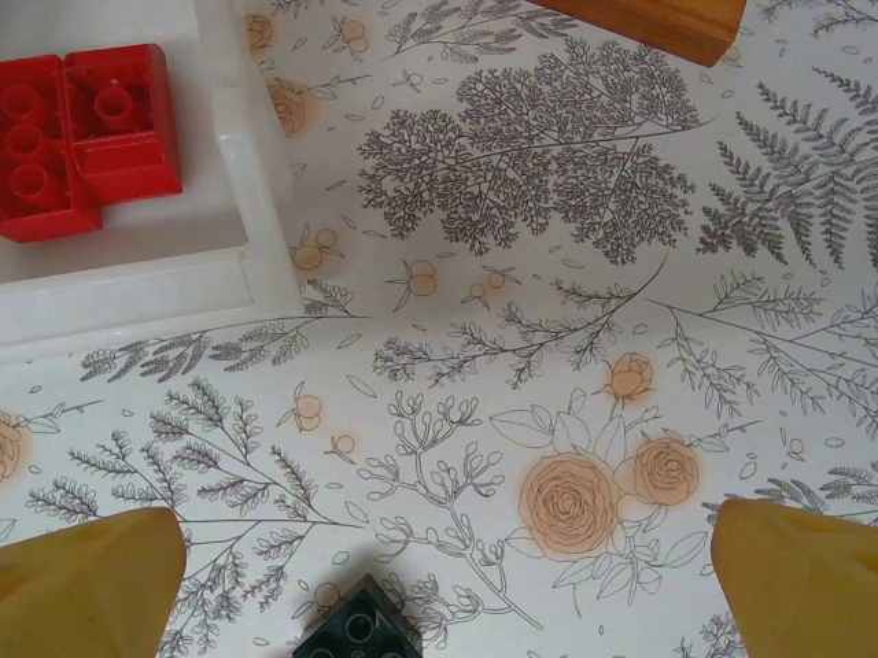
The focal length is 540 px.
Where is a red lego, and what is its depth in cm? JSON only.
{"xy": [87, 119], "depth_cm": 20.1}
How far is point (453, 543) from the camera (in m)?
0.202
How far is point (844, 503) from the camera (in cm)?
21.4
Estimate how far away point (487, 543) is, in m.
0.203
